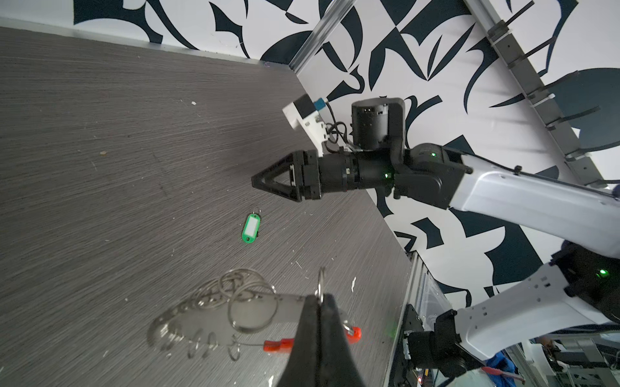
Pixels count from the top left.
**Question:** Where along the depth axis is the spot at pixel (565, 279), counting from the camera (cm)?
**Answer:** 29.2

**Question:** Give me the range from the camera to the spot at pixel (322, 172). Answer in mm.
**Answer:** 315

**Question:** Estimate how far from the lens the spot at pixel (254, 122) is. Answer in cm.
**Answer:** 47.7

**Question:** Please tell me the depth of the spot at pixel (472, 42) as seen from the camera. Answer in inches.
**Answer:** 20.5

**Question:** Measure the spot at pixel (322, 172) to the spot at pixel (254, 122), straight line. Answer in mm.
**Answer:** 247

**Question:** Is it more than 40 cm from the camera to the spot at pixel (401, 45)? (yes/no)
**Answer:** yes

